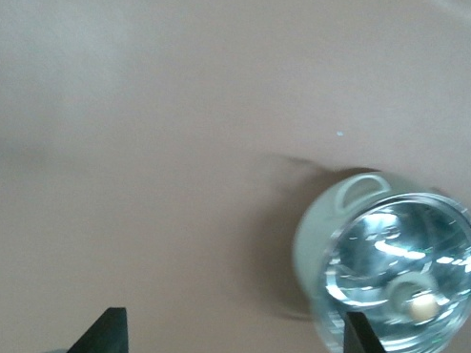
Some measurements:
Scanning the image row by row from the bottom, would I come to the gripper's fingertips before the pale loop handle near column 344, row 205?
yes

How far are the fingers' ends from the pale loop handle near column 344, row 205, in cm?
33.3

